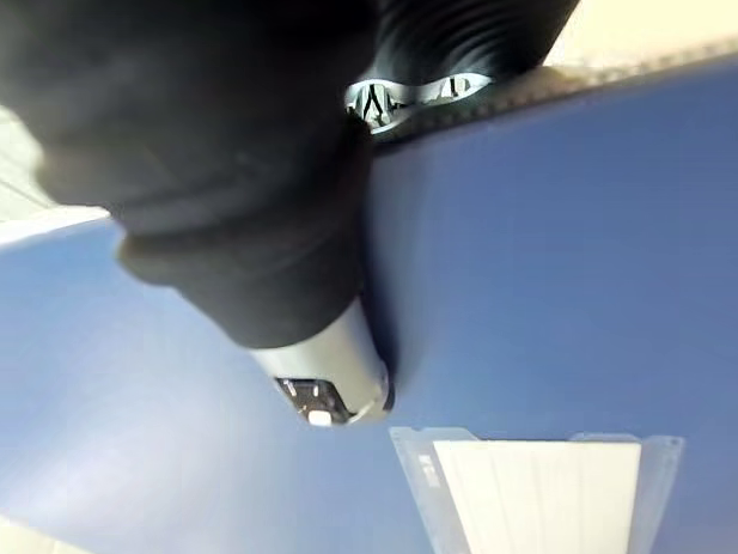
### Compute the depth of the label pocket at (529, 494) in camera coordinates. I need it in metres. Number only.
0.12

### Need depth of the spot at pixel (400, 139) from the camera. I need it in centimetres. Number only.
6

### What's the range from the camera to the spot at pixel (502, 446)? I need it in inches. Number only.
4

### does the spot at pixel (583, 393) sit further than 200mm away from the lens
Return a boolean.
false

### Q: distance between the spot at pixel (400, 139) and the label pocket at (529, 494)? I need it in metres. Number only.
0.12

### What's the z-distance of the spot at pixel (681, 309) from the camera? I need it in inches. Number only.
3

